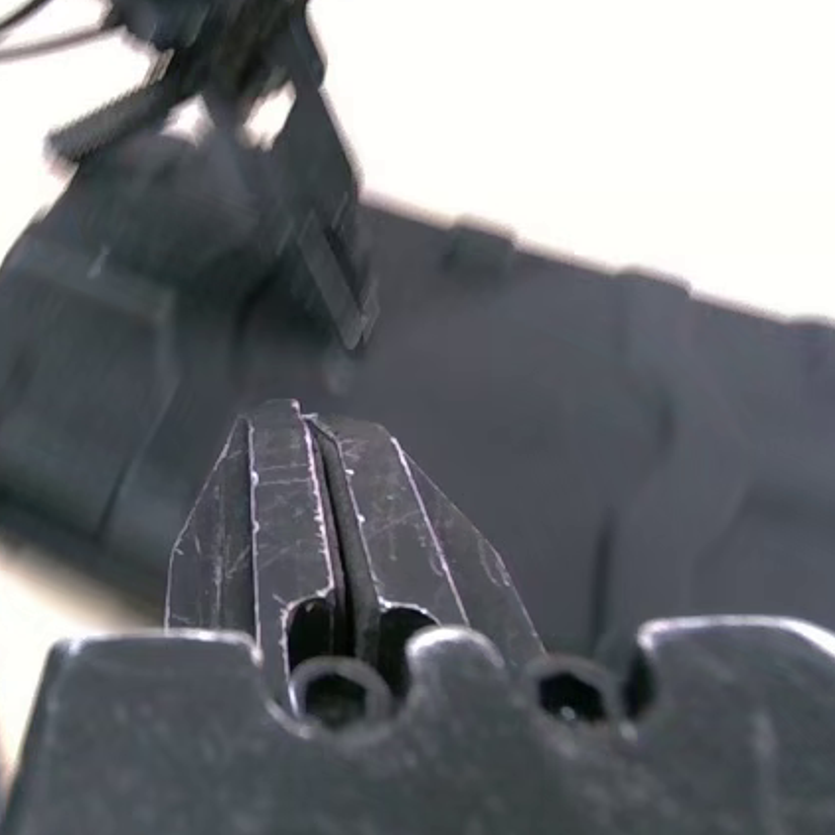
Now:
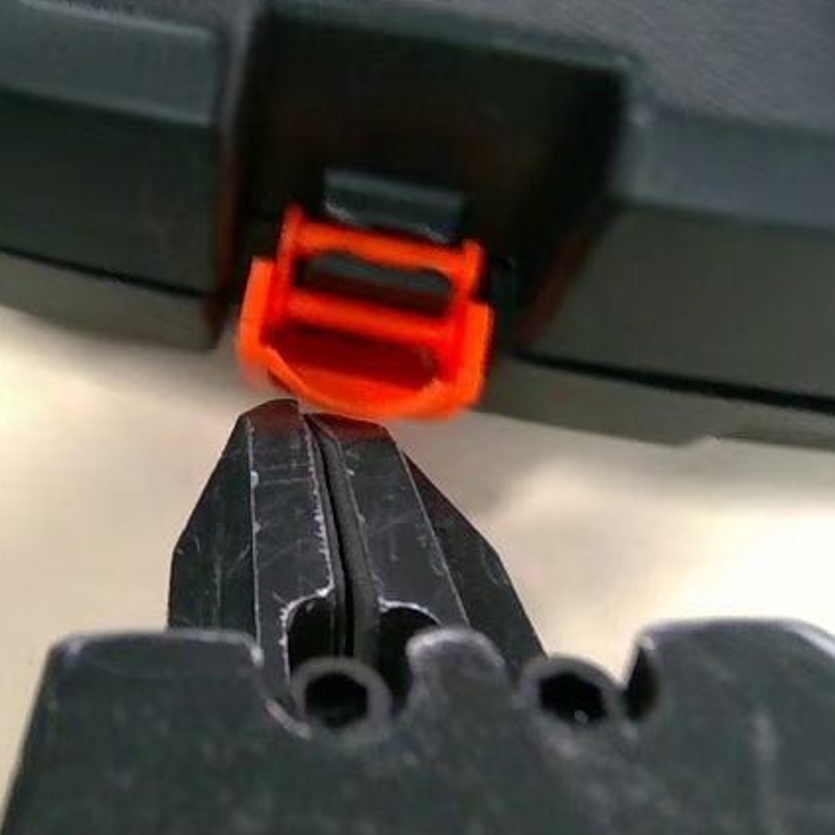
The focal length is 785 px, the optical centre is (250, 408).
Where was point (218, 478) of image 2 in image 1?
on the gripper
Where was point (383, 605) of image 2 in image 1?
on the gripper
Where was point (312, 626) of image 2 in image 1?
on the gripper
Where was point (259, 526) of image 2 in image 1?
on the gripper
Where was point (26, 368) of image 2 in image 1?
hidden
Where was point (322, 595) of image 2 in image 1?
on the gripper
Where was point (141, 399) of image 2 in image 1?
hidden
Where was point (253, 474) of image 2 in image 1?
on the gripper
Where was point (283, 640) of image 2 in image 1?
on the gripper
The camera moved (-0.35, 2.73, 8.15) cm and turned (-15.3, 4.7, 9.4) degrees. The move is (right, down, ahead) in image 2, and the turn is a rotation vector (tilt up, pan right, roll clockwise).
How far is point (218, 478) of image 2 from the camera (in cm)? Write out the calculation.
Same point in image 1: it moves with the camera, so can't triangulate
Estimated depth ≈ 8.1 cm
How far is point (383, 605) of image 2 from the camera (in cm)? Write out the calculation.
Same point in image 1: it moves with the camera, so can't triangulate
Estimated depth ≈ 6.1 cm
